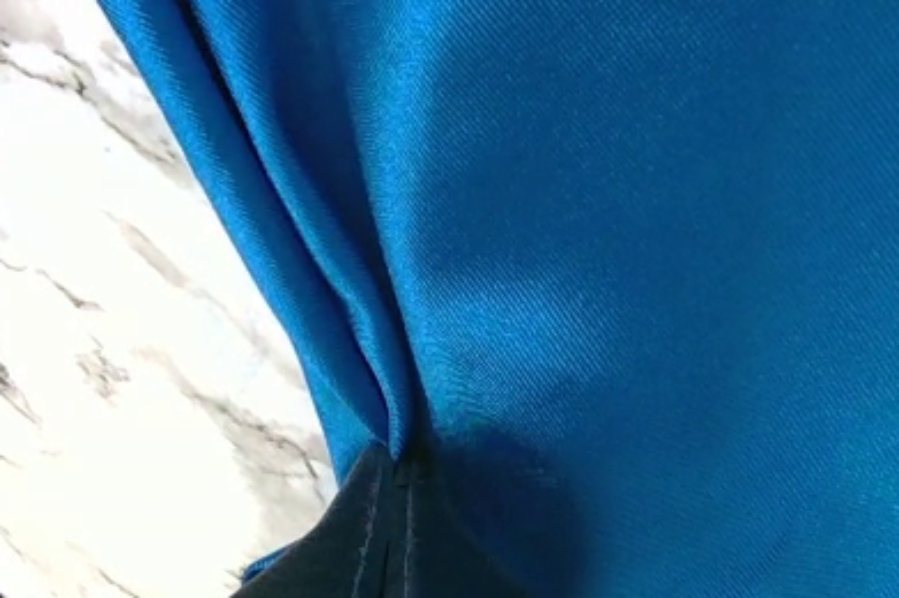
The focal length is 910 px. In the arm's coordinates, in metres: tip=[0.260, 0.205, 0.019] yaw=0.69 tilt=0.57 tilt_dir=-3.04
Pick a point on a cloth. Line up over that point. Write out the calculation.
Cloth: at (679, 162)
Where the gripper would land: (424, 442)
Offset right in the image ≈ 0.037 m
Offset up in the image ≈ 0.058 m
Image right, in the arm's axes = (cos(yaw), sin(yaw)) = (cos(0.69), sin(0.69)) = (0.771, 0.637)
Image up, in the arm's axes = (-sin(yaw), cos(yaw)) = (-0.637, 0.771)
Move = offset right × image right + offset up × image up = 0.037 × (0.771, 0.637) + 0.058 × (-0.637, 0.771) = (-0.008, 0.068) m
Target = tip + move = (0.260, 0.205) + (-0.008, 0.068) = (0.252, 0.273) m
Distance to move = √((-0.008)² + 0.068²) = 0.068 m
Lined up before the move (within 0.02 m)? 0.068 ≥ 0.02, so no
